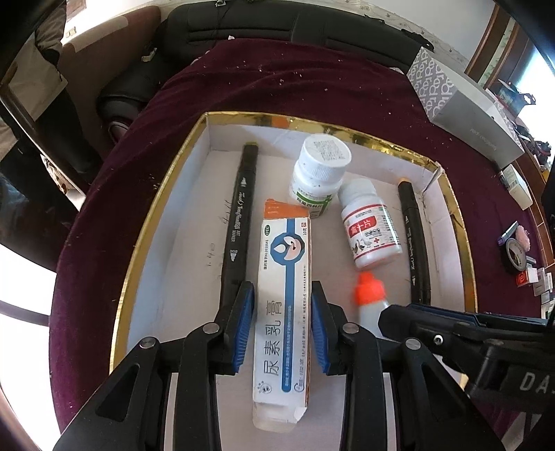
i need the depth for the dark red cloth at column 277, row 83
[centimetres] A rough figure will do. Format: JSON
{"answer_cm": 23}
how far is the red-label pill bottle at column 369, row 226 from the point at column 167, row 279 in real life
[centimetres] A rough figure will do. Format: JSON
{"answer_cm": 13}
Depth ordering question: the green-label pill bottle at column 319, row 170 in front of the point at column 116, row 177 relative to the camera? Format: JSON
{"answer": true}
